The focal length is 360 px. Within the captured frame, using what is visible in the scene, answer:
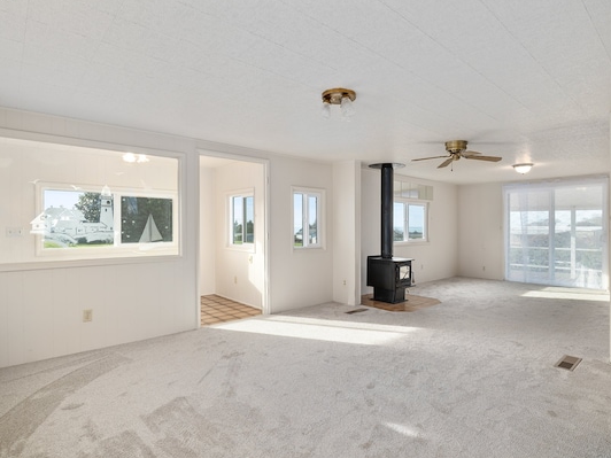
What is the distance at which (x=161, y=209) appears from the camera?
4.48 meters

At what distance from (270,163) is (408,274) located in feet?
9.59

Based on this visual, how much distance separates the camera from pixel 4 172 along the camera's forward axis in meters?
3.55

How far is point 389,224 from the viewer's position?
6.14 m

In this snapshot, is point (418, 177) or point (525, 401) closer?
point (525, 401)

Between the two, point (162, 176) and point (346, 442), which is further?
point (162, 176)

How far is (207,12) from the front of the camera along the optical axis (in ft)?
6.02

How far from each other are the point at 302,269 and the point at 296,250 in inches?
12.3

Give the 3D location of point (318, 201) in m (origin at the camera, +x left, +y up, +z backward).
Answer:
(-0.23, 0.46, -6.07)

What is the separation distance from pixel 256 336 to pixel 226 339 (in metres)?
0.33

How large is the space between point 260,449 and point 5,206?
10.6ft

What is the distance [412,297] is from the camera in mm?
6313

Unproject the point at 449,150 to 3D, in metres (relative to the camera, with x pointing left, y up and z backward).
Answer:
(-1.83, 0.99, -4.46)

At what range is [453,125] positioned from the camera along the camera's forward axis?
3705mm

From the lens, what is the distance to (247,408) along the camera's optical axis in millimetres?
2579

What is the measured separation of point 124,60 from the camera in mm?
2415

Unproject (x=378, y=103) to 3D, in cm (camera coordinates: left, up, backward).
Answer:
(-64, 109, -310)

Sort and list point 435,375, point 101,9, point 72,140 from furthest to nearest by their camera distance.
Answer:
1. point 72,140
2. point 435,375
3. point 101,9

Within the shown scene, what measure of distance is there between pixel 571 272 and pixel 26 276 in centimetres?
901

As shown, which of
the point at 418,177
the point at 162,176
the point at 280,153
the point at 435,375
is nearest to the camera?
the point at 435,375

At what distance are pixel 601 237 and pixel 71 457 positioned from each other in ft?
28.7

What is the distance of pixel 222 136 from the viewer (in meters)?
4.37

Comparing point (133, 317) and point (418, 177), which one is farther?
point (418, 177)
